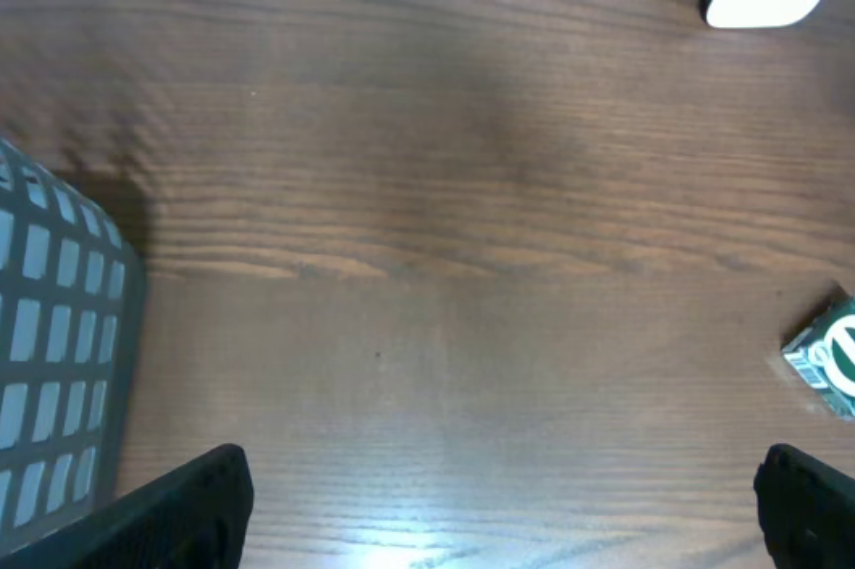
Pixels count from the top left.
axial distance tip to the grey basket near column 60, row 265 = 0.157 meters
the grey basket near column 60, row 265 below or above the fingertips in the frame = above
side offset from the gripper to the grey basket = 0.210 meters to the left
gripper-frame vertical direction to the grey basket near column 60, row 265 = down
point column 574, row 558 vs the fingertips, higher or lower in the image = lower
